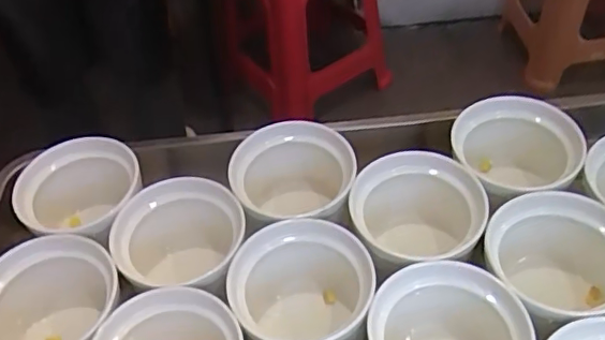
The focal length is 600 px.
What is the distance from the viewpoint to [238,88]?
4.873 ft

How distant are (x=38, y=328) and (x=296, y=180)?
232 millimetres

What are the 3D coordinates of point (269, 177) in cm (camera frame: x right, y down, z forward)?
(-2.8, 0.6, 50.8)

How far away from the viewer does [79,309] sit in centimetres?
46.1

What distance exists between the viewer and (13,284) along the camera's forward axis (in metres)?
0.432

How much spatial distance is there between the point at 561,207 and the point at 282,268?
20.4 cm

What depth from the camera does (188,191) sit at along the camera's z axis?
18.17 inches

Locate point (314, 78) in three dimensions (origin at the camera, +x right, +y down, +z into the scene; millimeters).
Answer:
(32, -235, 1546)

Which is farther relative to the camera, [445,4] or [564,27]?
[445,4]

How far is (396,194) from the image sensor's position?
47.4 centimetres

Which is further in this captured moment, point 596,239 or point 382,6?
point 382,6

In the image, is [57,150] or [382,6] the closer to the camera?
[57,150]

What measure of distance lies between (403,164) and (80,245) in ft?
0.805

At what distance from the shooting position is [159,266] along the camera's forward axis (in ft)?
1.600

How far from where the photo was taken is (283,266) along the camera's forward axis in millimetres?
453

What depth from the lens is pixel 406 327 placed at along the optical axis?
0.425 meters

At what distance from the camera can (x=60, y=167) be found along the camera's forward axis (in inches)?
19.27

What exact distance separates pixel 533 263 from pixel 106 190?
1.145 ft

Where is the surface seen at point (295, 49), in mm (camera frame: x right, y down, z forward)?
(-17, -295, 1470)

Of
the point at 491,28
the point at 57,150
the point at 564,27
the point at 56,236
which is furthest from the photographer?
the point at 491,28

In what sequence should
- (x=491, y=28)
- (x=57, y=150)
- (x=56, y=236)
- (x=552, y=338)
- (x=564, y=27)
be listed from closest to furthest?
(x=552, y=338) < (x=56, y=236) < (x=57, y=150) < (x=564, y=27) < (x=491, y=28)

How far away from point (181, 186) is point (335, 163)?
13.1 centimetres

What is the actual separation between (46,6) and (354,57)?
0.823 m
